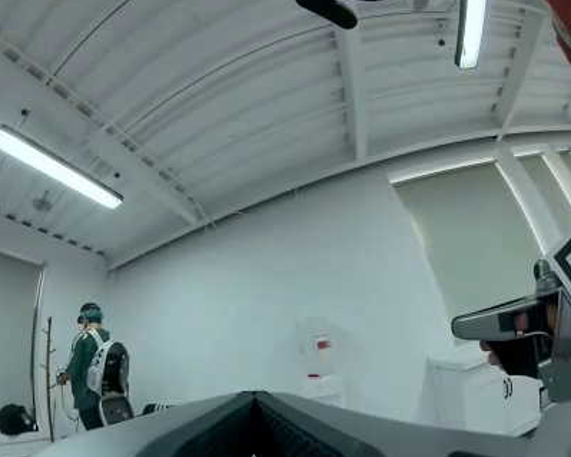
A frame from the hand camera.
> Can you estimate how far the point at (286, 294) is from the point at (108, 300) in cm? Round it.
296 centimetres
> What distance separates the point at (138, 288) from the camera in cm? Round it.
258 centimetres
> Find the distance between the person @ (85, 358) and the camera. Answer in cm. Round it.
106 centimetres
